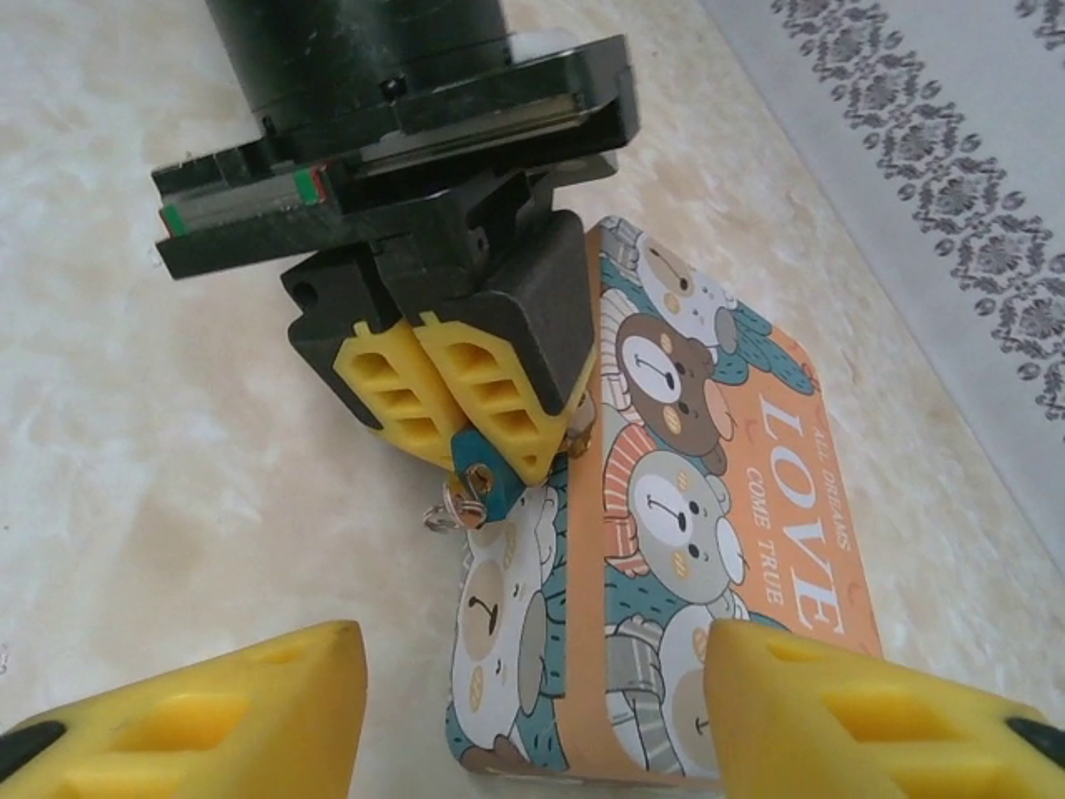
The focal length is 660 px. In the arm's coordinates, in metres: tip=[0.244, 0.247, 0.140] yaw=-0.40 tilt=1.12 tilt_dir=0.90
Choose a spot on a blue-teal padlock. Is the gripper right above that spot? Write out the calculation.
Blue-teal padlock: pixel (471, 453)
Going straight down, the gripper lands at: (316, 753)
Offset right in the picture: about 0.008 m
Offset up in the picture: about 0.060 m
Picture right, in the arm's axes = (cos(yaw), sin(yaw)) = (cos(-0.40), sin(-0.40)) = (0.921, -0.389)
Picture up, in the arm's axes = (-sin(yaw), cos(yaw)) = (0.389, 0.921)
Move = offset right * picture right + offset up * picture up = 0.008 * (0.921, -0.389) + 0.060 * (0.389, 0.921) = (0.031, 0.052) m
Goal = tip + move = (0.244, 0.247) + (0.031, 0.052) = (0.275, 0.299) m
Length of the move = sqrt(0.031^2 + 0.052^2) = 0.061 m
Lined up (within 0.02 m)? 0.061 >= 0.02, so no
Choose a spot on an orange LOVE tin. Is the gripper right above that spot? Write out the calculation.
Orange LOVE tin: pixel (733, 533)
Going straight down, the gripper lands at: (316, 753)
Offset right in the picture: about 0.096 m
Offset up in the picture: about 0.058 m
Picture right, in the arm's axes = (cos(yaw), sin(yaw)) = (cos(-0.40), sin(-0.40)) = (0.921, -0.389)
Picture up, in the arm's axes = (-sin(yaw), cos(yaw)) = (0.389, 0.921)
Move = offset right * picture right + offset up * picture up = 0.096 * (0.921, -0.389) + 0.058 * (0.389, 0.921) = (0.111, 0.016) m
Goal = tip + move = (0.244, 0.247) + (0.111, 0.016) = (0.355, 0.263) m
Length of the move = sqrt(0.111^2 + 0.016^2) = 0.112 m
Lined up (within 0.02 m)? 0.112 >= 0.02, so no
